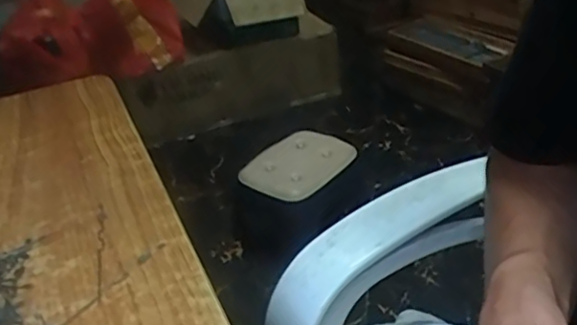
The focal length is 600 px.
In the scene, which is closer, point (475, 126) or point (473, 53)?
point (475, 126)

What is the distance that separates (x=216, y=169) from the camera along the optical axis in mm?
1871

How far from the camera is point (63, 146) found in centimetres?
49.2

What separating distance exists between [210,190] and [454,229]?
4.230 ft

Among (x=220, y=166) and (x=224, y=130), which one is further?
(x=224, y=130)

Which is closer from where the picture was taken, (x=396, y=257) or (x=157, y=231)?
(x=157, y=231)

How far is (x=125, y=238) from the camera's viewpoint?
1.290ft

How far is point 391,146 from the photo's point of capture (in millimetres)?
1887

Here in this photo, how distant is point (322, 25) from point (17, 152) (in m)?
1.670

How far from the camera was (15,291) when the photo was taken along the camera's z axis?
35.7 cm

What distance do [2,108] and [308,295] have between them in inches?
13.29

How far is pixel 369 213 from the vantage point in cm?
52.4

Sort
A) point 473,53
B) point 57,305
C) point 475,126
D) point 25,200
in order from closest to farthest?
point 57,305 < point 25,200 < point 475,126 < point 473,53

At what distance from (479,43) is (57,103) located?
67.55 inches

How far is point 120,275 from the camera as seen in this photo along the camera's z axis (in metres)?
0.363

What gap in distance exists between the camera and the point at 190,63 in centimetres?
200.3

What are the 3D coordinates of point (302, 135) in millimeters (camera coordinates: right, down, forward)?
(40, -75, 1655)

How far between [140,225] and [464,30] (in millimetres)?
1921

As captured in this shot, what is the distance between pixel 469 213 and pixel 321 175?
3.014 feet

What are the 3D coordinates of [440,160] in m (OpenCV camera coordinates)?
(0.464, -0.007, 1.820)

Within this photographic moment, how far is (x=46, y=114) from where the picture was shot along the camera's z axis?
537 millimetres

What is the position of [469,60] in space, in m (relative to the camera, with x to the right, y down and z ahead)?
(0.610, -0.344, 2.016)

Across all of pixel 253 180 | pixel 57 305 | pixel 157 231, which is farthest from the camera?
pixel 253 180
